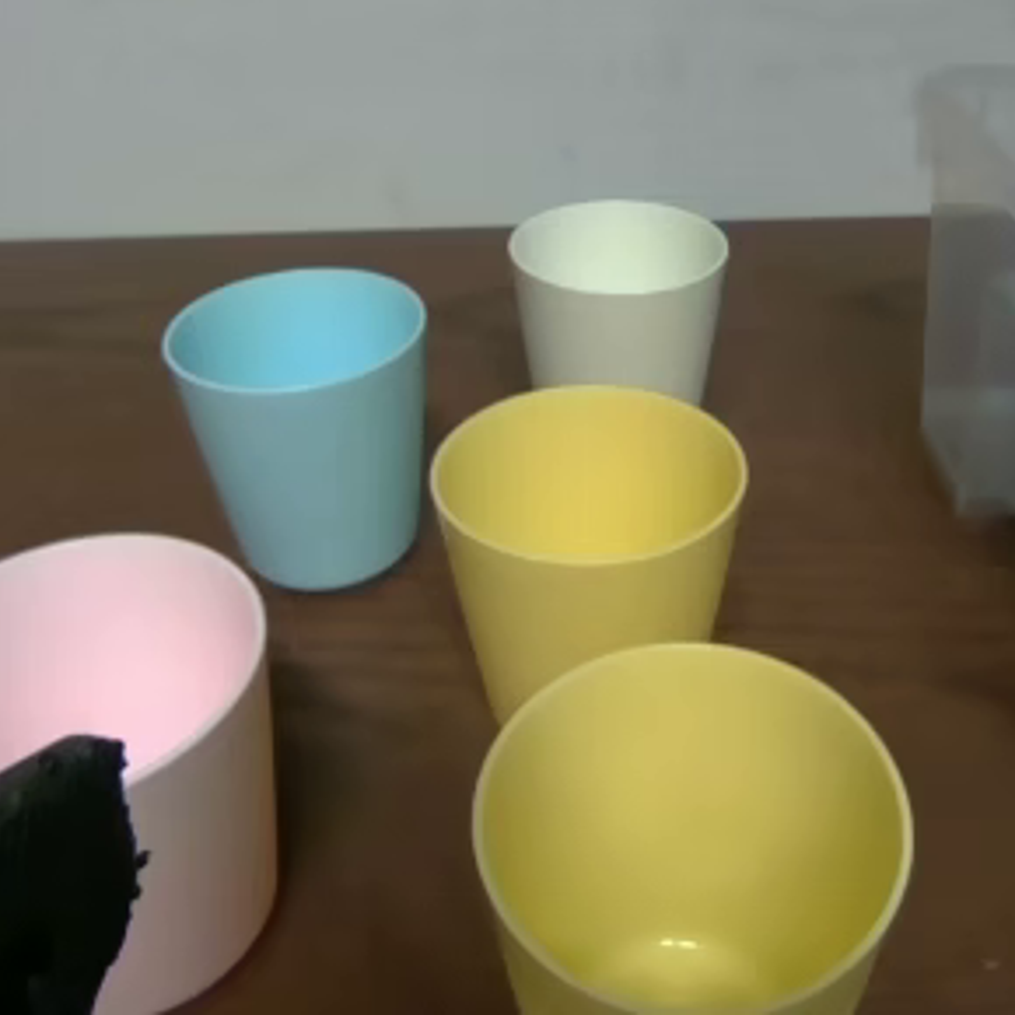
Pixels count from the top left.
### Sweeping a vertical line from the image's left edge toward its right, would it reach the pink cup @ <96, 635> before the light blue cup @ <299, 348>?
yes

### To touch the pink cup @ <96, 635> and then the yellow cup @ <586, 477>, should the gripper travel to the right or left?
right

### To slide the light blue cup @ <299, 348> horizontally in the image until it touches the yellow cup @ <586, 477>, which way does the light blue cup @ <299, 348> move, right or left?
right

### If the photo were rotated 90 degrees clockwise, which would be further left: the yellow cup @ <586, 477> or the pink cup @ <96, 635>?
the pink cup

